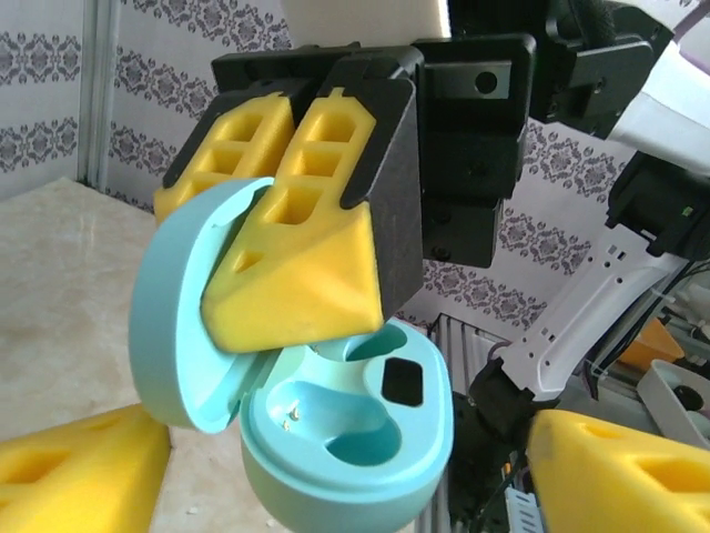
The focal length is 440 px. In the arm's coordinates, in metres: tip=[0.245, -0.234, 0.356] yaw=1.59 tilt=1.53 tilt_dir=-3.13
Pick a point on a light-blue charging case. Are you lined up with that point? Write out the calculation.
Light-blue charging case: pixel (344, 444)
Where the gripper would land, going straight down: (351, 429)
Error right in the image ≈ -0.003 m
Error up in the image ≈ -0.009 m
Image right, in the arm's axes = (cos(yaw), sin(yaw)) = (cos(1.59), sin(1.59)) = (-0.019, 1.000)
Image up, in the arm's axes = (-sin(yaw), cos(yaw)) = (-1.000, -0.019)
Move = error right × image right + error up × image up = -0.003 × (-0.019, 1.000) + (-0.009) × (-1.000, -0.019) = (0.009, -0.003) m
Target = tip + move = (0.245, -0.234) + (0.009, -0.003) = (0.254, -0.237) m
Length of the move = √(0.009² + (-0.003)²) = 0.009 m
Lined up (within 0.02 m)? 0.009 < 0.02, so yes
